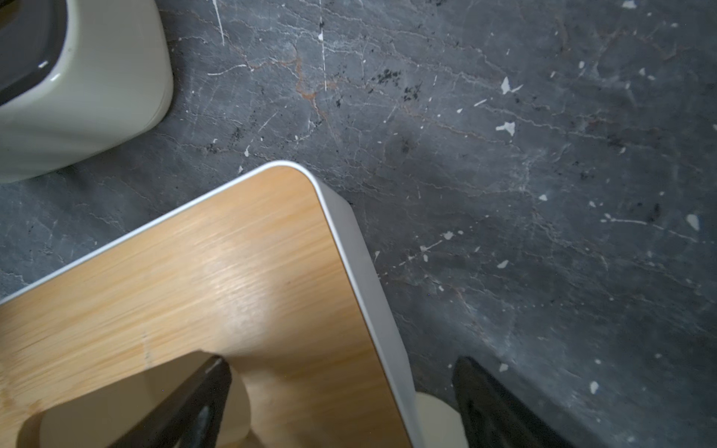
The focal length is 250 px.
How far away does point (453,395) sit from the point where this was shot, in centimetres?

16.7

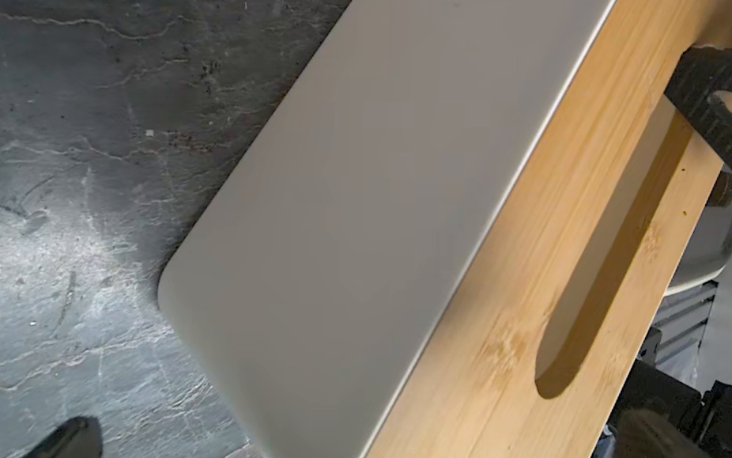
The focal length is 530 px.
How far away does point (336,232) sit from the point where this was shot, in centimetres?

13.6

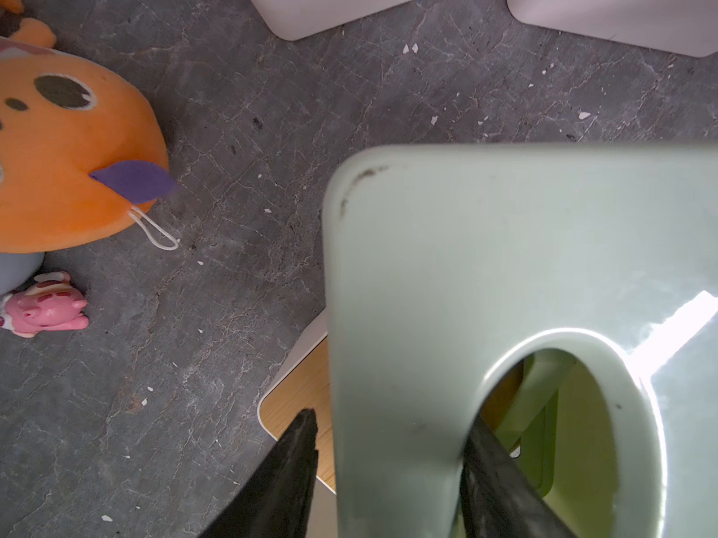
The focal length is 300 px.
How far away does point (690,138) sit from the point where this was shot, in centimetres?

22.2

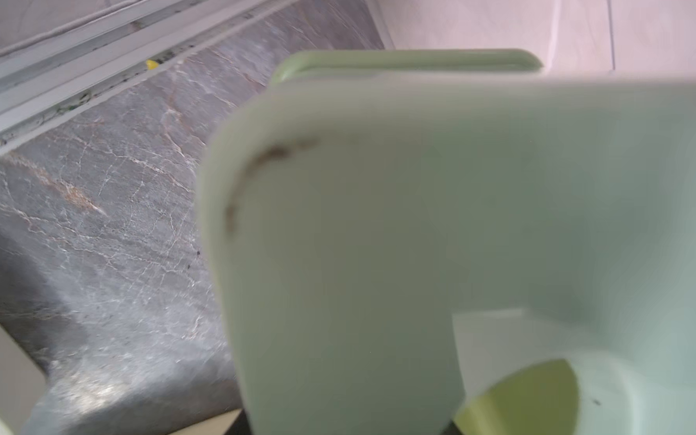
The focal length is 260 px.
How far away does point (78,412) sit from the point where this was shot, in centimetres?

23.4

